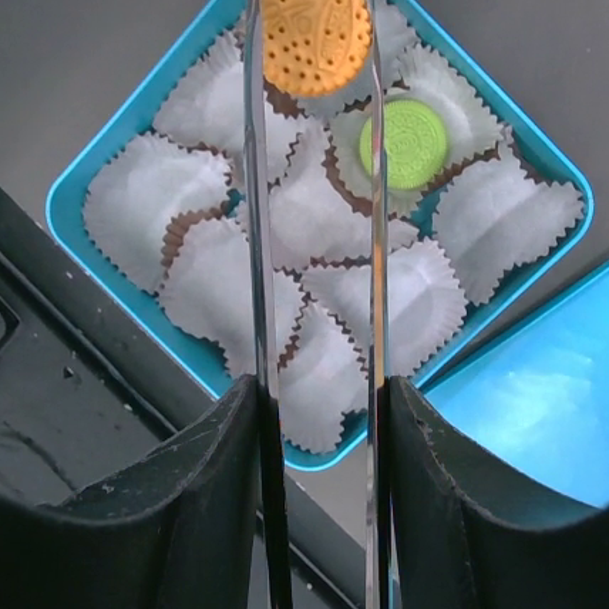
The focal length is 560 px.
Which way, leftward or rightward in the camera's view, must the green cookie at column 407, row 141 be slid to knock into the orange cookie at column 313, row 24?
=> leftward
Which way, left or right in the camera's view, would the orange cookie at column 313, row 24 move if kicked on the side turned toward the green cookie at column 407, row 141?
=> left
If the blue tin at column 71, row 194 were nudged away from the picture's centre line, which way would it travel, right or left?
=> left
